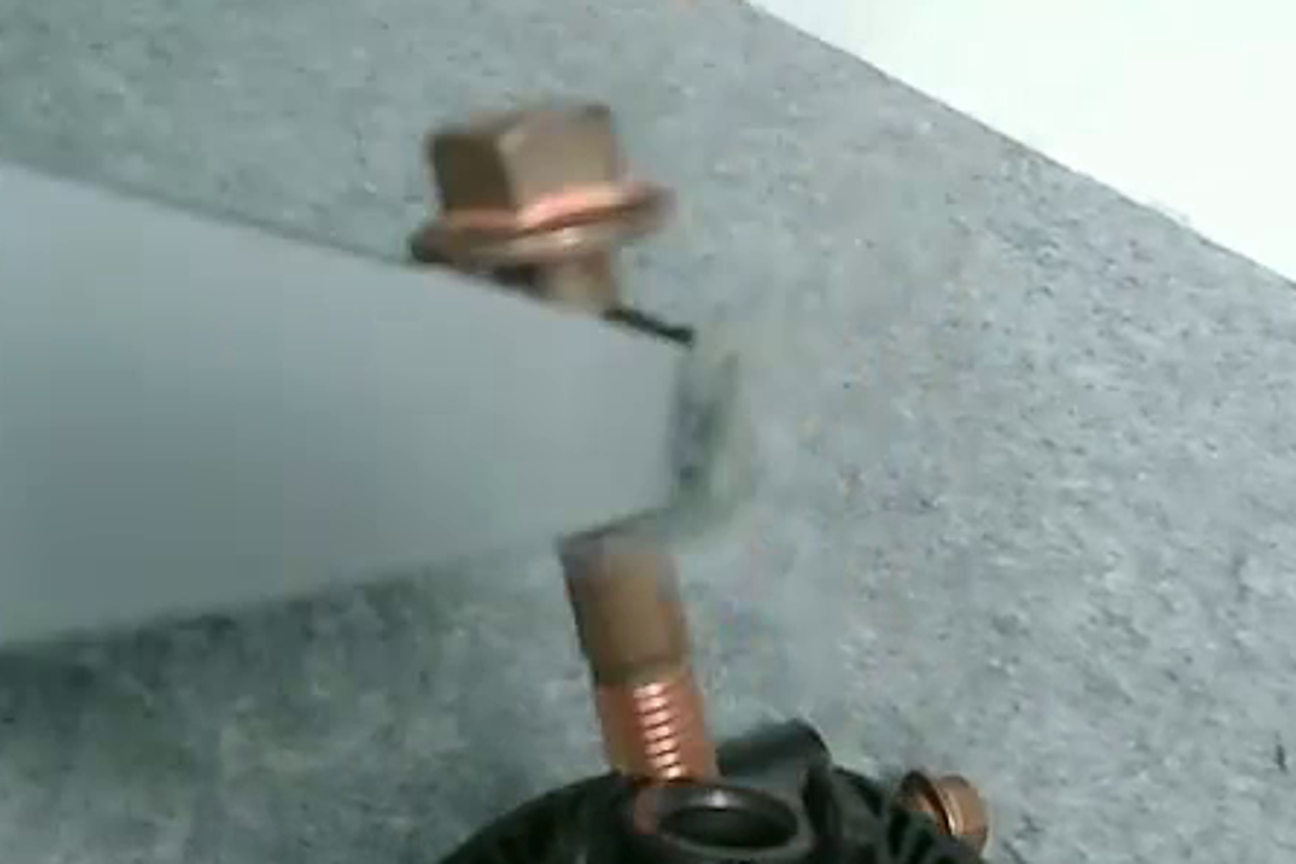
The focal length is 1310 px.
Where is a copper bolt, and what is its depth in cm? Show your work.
Position in the image: (967, 810)
Edges: (906, 774), (987, 826)
Size in the image = √((987 − 906)² + (826 − 774)²) = 96 px
Real size ≈ 1.7 cm
Distance = focal length × real size / size in the image = 1310 × 1.7 / 96 = 23.2 cm
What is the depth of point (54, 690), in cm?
22.9
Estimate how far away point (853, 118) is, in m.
0.465
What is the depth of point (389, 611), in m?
0.256
